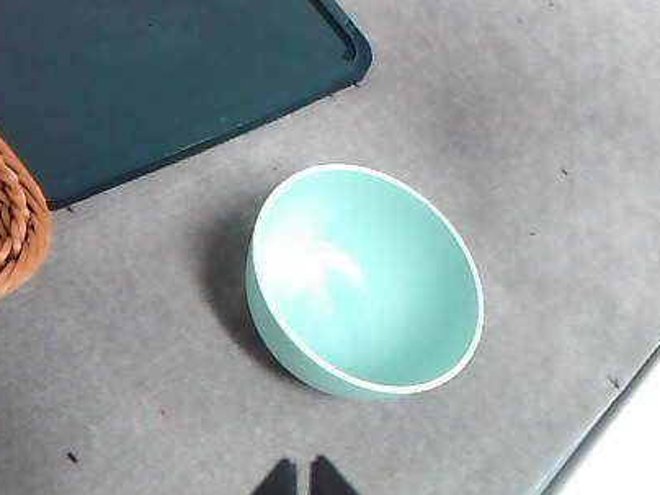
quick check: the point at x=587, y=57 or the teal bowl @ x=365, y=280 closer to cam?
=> teal bowl @ x=365, y=280
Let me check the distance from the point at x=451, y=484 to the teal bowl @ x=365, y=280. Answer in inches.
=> 4.6
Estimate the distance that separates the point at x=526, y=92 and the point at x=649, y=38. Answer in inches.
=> 7.7
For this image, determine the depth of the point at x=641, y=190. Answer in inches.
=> 22.4
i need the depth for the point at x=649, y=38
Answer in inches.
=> 27.2
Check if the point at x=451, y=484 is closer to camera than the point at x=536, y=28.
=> yes
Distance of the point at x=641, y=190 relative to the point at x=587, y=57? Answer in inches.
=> 5.1
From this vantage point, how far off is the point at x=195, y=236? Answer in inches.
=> 15.0
